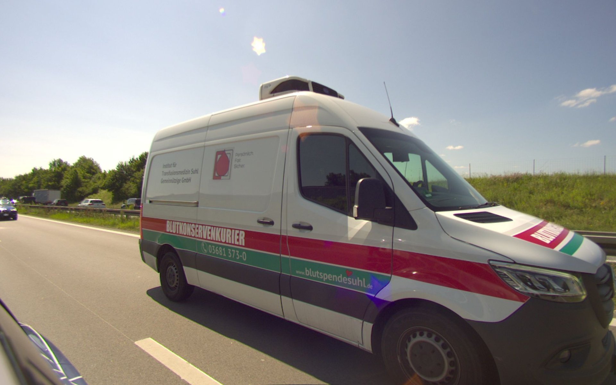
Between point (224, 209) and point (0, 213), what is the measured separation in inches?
1143

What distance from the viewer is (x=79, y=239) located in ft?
38.7

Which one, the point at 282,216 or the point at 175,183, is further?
the point at 175,183

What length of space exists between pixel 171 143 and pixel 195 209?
1.43 metres

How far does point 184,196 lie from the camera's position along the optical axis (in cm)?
474

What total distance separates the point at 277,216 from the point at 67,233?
47.5 feet

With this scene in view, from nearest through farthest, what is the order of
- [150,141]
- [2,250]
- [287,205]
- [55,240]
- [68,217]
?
1. [287,205]
2. [150,141]
3. [2,250]
4. [55,240]
5. [68,217]

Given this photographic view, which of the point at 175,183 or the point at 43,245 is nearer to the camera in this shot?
the point at 175,183

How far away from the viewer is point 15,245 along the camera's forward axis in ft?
33.5

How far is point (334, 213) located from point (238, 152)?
5.37 feet

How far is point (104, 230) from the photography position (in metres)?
14.9

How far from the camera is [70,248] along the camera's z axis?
9.63 metres

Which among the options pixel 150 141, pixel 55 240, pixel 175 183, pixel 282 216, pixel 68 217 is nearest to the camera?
pixel 282 216

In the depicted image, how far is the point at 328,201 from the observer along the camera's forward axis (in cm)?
488

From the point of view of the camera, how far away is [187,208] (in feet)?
13.9

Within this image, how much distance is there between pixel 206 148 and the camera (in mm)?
4344

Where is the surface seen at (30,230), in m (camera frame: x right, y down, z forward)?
(-13.62, 1.87, 15.97)

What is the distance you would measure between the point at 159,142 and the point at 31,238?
36.7 ft

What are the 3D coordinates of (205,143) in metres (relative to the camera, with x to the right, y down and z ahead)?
(-1.34, -0.65, 4.42)

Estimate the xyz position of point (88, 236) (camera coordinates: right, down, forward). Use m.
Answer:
(-8.54, 1.74, 12.72)

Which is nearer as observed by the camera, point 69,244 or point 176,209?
point 176,209

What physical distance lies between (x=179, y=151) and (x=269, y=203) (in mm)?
1684

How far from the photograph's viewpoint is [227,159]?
4415 mm
